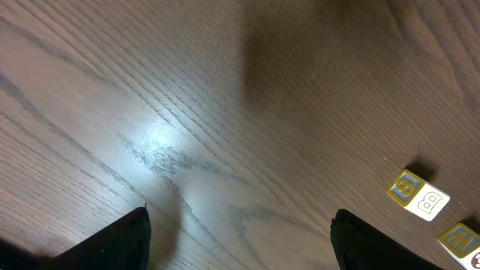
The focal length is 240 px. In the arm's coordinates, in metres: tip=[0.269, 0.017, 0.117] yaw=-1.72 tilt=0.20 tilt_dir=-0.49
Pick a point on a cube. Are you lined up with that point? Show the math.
Cube: pixel (421, 198)
Where the gripper would land: (231, 135)
Gap right in the image: about 0.164 m
Gap up in the image: about -0.048 m
Image right, in the arm's axes = (cos(yaw), sin(yaw)) = (cos(-1.72), sin(-1.72)) = (-0.149, -0.989)
Image up, in the arm's axes = (-sin(yaw), cos(yaw)) = (0.989, -0.149)
Move = gap right * image right + gap up * image up = 0.164 * (-0.149, -0.989) + (-0.048) * (0.989, -0.149) = (-0.072, -0.155) m
Goal = tip + move = (0.269, 0.017) + (-0.072, -0.155) = (0.197, -0.138) m
Length of the move = sqrt((-0.072)^2 + (-0.155)^2) = 0.171 m
Lined up (within 0.02 m)? 0.171 >= 0.02, so no
